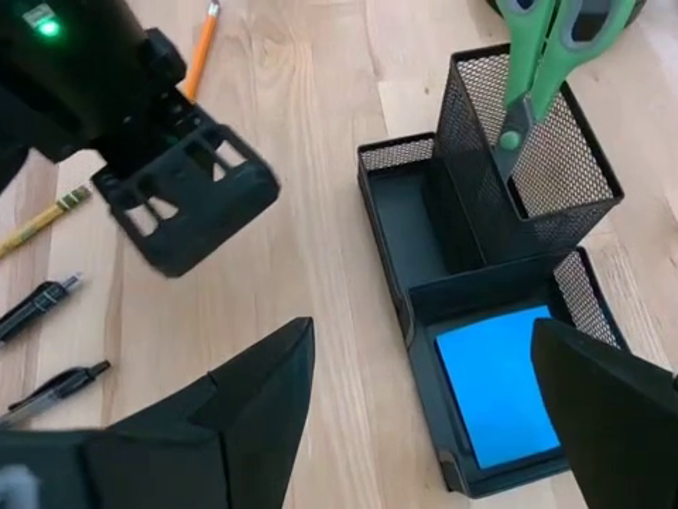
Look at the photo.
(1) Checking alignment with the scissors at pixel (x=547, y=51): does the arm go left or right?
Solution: Right.
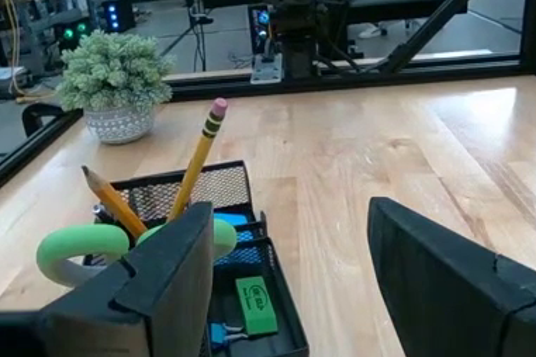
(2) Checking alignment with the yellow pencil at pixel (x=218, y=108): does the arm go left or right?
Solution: Left.
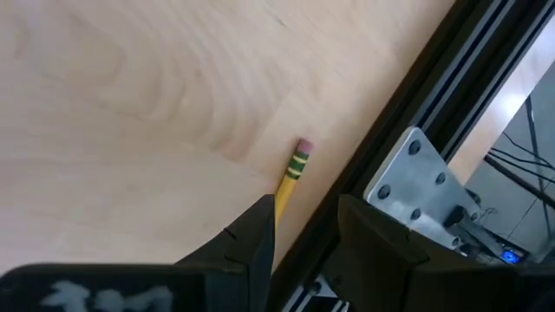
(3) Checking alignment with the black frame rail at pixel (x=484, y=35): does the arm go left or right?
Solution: Right.
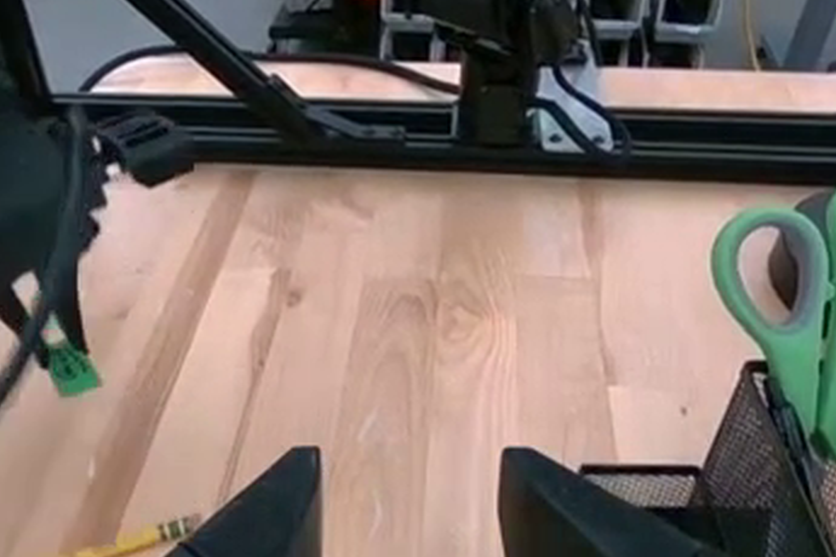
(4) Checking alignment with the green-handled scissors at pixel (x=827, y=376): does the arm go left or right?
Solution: Right.
